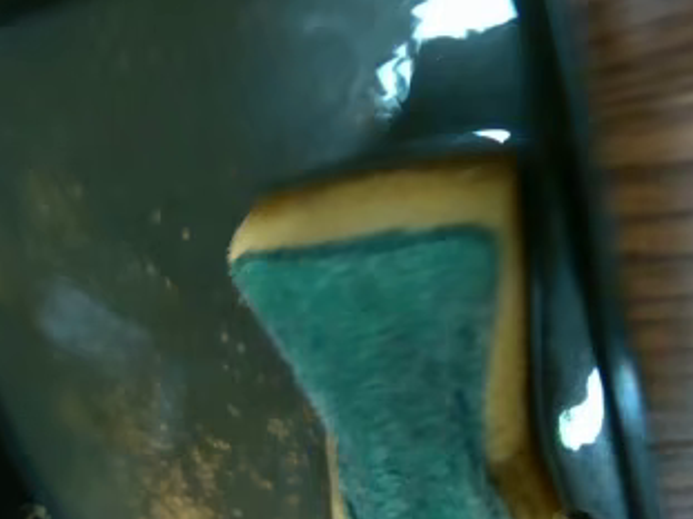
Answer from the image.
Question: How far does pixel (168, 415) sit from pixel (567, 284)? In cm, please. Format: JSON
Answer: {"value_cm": 11.0}

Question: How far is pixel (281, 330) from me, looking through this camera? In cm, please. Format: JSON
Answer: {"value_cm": 13.8}

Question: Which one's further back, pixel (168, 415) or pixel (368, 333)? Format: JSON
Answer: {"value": "pixel (168, 415)"}

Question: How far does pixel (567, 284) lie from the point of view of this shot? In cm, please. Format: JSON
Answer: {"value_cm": 14.6}

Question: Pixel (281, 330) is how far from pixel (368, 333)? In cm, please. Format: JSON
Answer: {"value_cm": 1.8}

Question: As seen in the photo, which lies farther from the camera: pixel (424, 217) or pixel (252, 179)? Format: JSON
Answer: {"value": "pixel (252, 179)"}

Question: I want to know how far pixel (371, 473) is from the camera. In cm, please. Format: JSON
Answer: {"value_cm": 14.4}

